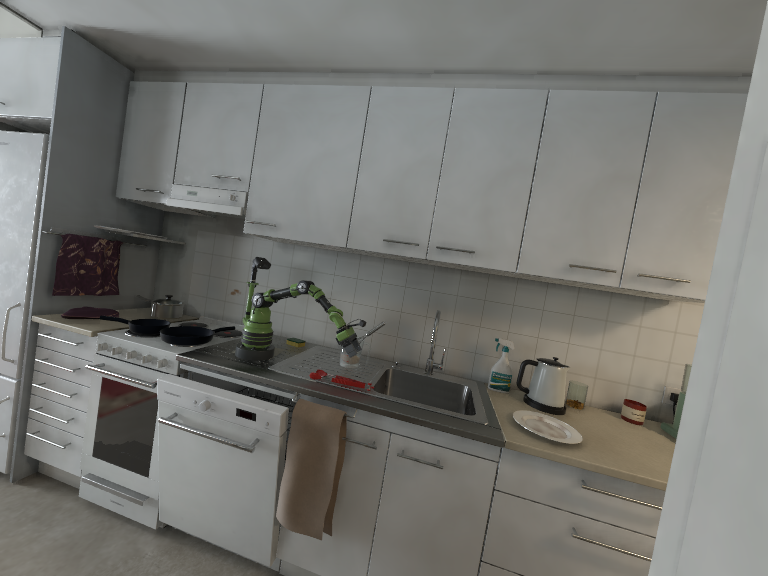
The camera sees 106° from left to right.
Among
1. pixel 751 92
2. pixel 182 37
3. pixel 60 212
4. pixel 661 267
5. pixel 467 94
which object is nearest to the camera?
pixel 751 92

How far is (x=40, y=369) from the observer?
1525mm

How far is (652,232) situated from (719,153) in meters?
0.37

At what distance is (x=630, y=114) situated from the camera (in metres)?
1.19

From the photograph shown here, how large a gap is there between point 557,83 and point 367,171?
2.971 feet

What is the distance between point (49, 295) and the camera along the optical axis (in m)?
1.55

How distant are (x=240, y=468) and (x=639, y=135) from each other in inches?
83.15

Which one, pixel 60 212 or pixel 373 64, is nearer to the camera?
pixel 373 64

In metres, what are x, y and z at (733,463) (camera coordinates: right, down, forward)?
(0.138, 0.069, 0.115)

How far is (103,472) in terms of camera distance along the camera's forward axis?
4.636ft

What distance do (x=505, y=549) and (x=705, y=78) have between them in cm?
194.9

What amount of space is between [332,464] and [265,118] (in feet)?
5.51

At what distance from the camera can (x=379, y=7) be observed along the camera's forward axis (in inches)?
42.60

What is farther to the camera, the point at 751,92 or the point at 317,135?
the point at 317,135

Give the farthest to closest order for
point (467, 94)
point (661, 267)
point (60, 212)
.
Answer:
point (60, 212) > point (467, 94) > point (661, 267)

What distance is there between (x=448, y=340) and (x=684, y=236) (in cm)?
108.6

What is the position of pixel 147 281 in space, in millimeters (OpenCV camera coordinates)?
(-1662, -46, 2044)

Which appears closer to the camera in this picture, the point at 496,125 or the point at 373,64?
the point at 496,125

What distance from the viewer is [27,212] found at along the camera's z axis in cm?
148.6

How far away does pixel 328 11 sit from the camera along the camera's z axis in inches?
44.65

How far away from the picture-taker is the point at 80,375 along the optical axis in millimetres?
1465

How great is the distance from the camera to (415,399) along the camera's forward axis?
1549 mm

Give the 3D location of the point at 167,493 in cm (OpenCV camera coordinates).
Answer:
(-97.5, 92.5, 130.9)
